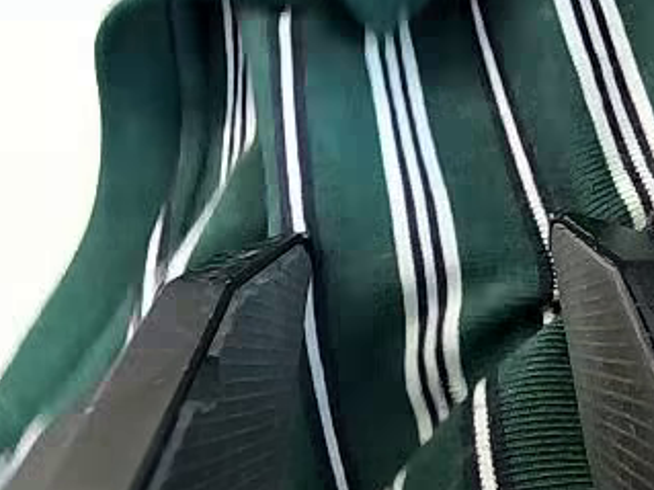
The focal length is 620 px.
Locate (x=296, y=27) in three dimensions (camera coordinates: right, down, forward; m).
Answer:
(-0.006, -0.043, 0.123)

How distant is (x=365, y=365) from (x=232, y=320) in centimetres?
4.8

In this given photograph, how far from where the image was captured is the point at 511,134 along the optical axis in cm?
10.8

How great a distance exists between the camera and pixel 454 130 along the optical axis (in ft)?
0.378

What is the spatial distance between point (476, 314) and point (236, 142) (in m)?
0.067

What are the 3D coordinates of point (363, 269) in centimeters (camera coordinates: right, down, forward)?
(0.7, 0.4, 11.4)

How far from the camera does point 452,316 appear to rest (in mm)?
110

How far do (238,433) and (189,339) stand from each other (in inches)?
0.48

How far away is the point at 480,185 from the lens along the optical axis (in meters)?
0.111

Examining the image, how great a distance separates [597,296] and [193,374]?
0.047 meters

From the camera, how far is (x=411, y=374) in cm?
11.1

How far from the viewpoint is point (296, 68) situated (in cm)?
12.2

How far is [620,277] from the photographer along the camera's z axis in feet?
0.219

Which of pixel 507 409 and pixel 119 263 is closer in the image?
pixel 507 409

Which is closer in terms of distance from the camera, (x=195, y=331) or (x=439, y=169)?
(x=195, y=331)

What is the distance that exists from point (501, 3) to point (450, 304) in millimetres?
58

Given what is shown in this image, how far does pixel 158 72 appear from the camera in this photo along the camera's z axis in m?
0.153

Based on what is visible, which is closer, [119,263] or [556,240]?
[556,240]

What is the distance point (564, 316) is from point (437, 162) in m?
0.042

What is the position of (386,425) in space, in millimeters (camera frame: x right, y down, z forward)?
(11, 32, 112)

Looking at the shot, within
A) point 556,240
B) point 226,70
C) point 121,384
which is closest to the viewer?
point 121,384

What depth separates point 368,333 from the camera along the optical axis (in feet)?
0.372

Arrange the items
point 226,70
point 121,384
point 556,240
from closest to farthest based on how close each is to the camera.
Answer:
1. point 121,384
2. point 556,240
3. point 226,70
